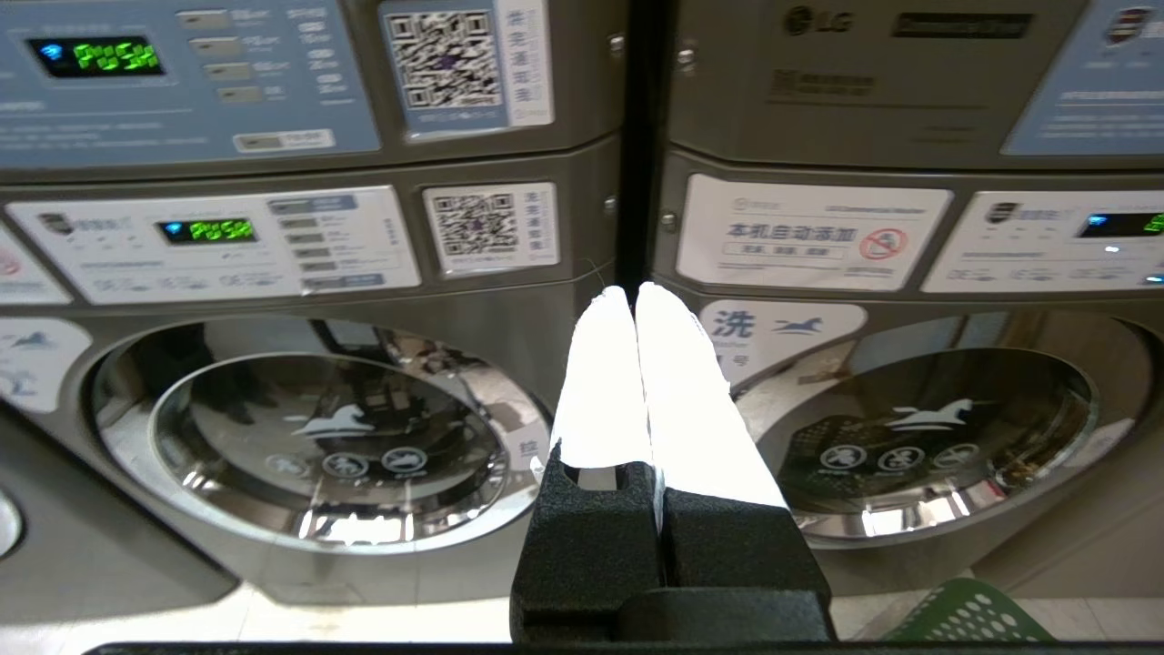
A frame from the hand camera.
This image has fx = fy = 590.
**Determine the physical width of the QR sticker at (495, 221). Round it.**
approx. 10 cm

